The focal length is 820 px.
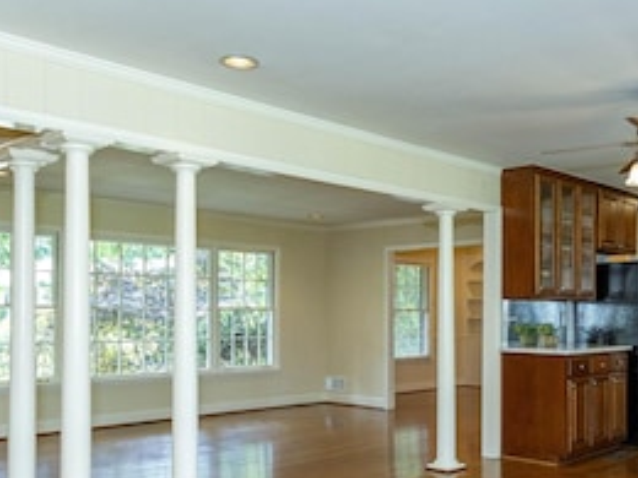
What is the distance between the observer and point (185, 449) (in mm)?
4547

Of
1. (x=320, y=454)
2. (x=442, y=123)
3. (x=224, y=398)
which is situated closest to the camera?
(x=442, y=123)

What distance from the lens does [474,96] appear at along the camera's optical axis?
184 inches

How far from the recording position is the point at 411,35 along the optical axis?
12.2ft

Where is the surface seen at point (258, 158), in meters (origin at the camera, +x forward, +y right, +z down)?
(4.95, -0.34, -0.46)

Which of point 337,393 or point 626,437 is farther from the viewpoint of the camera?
point 337,393

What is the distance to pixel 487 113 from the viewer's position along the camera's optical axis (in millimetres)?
5041

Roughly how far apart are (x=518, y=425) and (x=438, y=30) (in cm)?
396

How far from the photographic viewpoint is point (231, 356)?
33.1 ft

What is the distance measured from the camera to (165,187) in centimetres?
824

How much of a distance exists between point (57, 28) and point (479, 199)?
3.81 meters

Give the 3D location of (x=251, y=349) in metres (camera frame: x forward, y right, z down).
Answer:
(10.30, -0.83, 1.41)

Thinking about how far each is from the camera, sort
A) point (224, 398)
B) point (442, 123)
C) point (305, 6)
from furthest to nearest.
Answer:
point (224, 398), point (442, 123), point (305, 6)

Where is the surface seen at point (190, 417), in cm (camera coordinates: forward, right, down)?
(461, -72, 102)

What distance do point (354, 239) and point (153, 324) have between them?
116 inches

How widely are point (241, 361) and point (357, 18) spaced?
7.15 metres

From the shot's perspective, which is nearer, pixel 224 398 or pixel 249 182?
pixel 249 182

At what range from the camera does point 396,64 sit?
13.6 feet

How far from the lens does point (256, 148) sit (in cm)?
494

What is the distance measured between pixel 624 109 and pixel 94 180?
493cm

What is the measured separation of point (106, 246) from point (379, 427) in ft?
11.6

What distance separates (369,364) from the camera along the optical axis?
1053 cm

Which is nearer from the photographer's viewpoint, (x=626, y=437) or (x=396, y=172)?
(x=396, y=172)
